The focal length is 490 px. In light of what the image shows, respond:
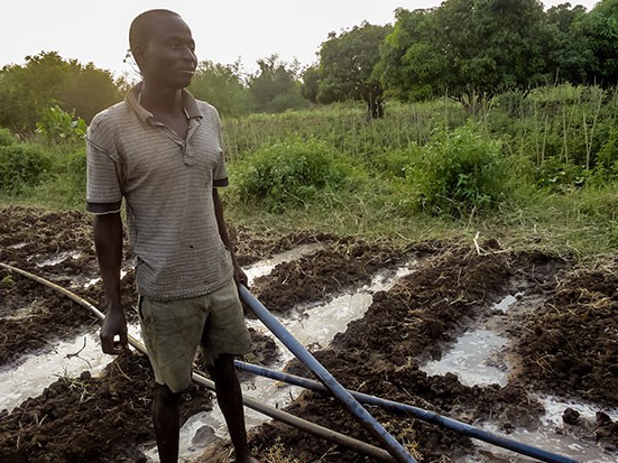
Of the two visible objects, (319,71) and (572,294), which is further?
(319,71)

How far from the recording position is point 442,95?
1263 centimetres

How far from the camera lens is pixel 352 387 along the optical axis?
261 centimetres

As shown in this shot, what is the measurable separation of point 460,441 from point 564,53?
47.1 ft

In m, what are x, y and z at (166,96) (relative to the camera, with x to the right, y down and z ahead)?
(-0.46, -0.43, 1.57)

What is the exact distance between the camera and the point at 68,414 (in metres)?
2.51

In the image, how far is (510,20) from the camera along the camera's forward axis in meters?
11.3

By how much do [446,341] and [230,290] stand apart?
188cm

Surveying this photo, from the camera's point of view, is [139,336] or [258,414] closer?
[258,414]

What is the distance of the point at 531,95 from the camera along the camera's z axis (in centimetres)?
1061

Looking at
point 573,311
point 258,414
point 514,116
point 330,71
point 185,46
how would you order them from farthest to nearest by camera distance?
1. point 330,71
2. point 514,116
3. point 573,311
4. point 258,414
5. point 185,46

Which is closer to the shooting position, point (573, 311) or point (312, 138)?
point (573, 311)

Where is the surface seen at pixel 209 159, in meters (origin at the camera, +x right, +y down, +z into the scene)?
(-0.34, -0.24, 1.65)

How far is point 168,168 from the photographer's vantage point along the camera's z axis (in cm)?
154

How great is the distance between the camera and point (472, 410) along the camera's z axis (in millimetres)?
2451

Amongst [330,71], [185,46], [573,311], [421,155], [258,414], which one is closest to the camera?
[185,46]

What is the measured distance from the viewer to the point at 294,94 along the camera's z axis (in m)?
38.7

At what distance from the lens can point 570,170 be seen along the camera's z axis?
20.2 feet

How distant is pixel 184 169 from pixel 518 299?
2942 millimetres

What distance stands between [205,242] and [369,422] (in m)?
0.88

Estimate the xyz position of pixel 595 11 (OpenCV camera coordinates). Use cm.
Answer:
(938, -722, 1647)

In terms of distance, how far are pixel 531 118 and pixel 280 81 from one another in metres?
34.8

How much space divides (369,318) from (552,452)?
151 cm
